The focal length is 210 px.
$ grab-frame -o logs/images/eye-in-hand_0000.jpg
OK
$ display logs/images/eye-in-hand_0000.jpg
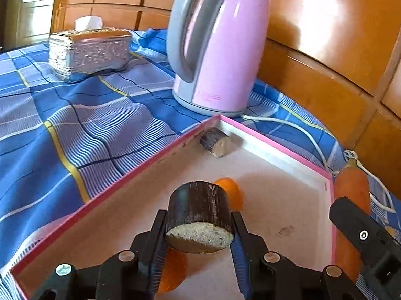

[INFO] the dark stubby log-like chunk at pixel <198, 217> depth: 93 mm
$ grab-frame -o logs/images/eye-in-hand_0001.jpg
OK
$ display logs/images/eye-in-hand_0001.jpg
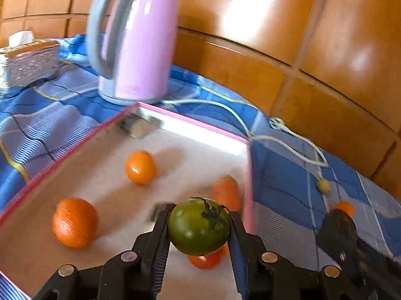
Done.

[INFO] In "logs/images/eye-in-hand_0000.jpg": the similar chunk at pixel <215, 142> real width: 39 mm
